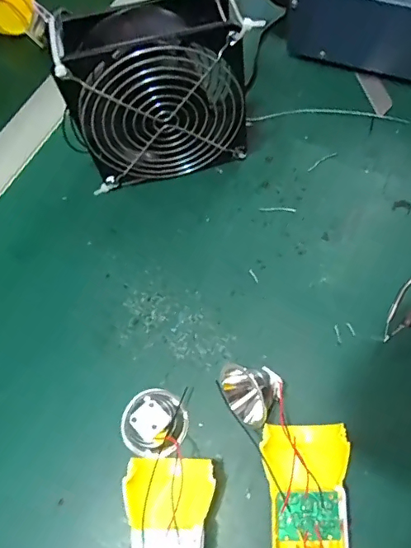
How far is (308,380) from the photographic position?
311 millimetres

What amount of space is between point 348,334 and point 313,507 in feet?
0.396

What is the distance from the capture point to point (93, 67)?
30.9 cm

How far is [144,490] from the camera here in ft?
0.901

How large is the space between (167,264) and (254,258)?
68 millimetres

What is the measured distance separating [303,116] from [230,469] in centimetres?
30.1

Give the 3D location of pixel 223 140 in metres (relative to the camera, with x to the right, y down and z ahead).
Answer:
(0.016, -0.103, 0.373)

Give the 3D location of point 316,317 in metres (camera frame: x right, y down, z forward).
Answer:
(0.082, 0.033, 0.331)

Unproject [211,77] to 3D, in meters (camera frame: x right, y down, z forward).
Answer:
(0.006, -0.131, 0.323)

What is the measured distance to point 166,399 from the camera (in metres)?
0.312

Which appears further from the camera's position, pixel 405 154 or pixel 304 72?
pixel 304 72

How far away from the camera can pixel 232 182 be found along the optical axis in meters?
0.392

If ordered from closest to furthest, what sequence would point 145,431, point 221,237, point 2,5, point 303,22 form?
point 145,431 < point 221,237 < point 303,22 < point 2,5

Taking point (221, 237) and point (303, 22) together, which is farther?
point (303, 22)

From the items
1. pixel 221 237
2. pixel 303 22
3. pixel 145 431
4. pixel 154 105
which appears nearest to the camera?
pixel 145 431

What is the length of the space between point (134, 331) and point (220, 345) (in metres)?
0.064

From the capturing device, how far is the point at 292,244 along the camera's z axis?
36.2cm

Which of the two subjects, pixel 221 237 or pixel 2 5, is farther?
pixel 2 5

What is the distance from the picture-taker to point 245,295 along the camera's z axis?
0.347 m

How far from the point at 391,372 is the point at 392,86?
0.866 feet

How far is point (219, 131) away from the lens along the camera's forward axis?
36.4 cm

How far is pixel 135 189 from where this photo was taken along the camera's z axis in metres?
0.397

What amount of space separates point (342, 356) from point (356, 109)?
22.6 centimetres
